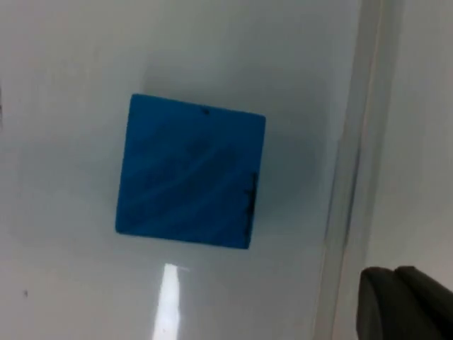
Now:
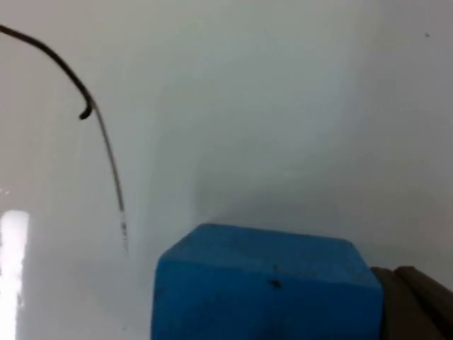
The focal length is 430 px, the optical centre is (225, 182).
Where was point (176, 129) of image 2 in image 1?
[47, 28]
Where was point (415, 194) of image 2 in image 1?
[216, 82]
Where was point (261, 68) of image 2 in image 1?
out of view
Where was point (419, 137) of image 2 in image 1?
[218, 44]
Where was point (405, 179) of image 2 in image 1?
[210, 72]
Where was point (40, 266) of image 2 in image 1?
out of view
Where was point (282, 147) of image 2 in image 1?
[128, 46]
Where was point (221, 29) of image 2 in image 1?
out of view
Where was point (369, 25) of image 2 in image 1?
out of view
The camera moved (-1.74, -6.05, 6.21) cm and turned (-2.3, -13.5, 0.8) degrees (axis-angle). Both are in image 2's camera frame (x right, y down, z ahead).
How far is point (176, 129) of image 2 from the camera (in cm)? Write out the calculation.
In image 1: (47, 28)
Lens distortion: small
With the camera's turn undone = (47, 28) rotated by (2.3, 13.5, -0.8) degrees = (153, 21)
Shift in y = 21 - 129 = -108 px
Pixels from centre = 21 - 182 = -161 px
Depth = (focal length * move down - pixels from centre * move ahead) / shift = (430 * (-6.05) - (-161) * 6.21) / (-108) = (-2601.5 - (-999.81)) / (-108) = -1601.69 / (-108) = 14.8 cm
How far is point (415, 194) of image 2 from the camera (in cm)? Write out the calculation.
In image 1: (216, 82)
Lens distortion: small
With the camera's turn undone = (216, 82) rotated by (2.3, 13.5, -0.8) degrees = (318, 60)
Shift in y = 60 - 194 = -134 px
Pixels from centre = 60 - 182 = -122 px
Depth = (focal length * move down - pixels from centre * move ahead) / shift = (430 * (-6.05) - (-122) * 6.21) / (-134) = (-2601.5 - (-757.62)) / (-134) = -1843.88 / (-134) = 13.8 cm
